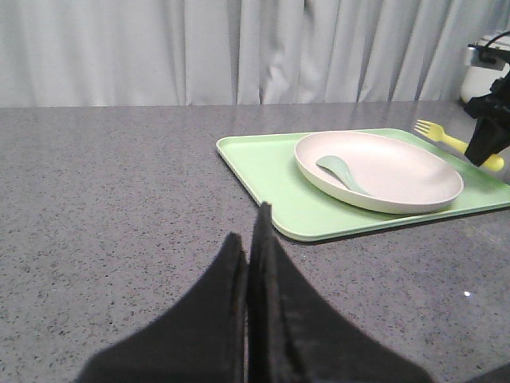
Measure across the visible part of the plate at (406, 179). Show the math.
Physical span ~ 21.5 cm
Edges: (294, 152), (459, 193)
Span in pixels = sqrt((459 - 294)**2 + (193 - 152)**2) = 170 px
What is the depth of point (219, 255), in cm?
10.5
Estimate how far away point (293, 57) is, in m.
0.829
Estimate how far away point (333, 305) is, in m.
0.335
